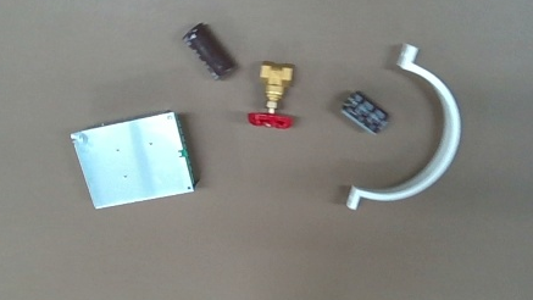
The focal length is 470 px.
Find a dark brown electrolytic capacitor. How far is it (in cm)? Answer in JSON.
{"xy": [199, 38], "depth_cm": 53.3}
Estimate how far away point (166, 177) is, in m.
0.566
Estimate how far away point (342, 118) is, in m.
0.564
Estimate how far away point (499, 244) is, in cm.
59.1
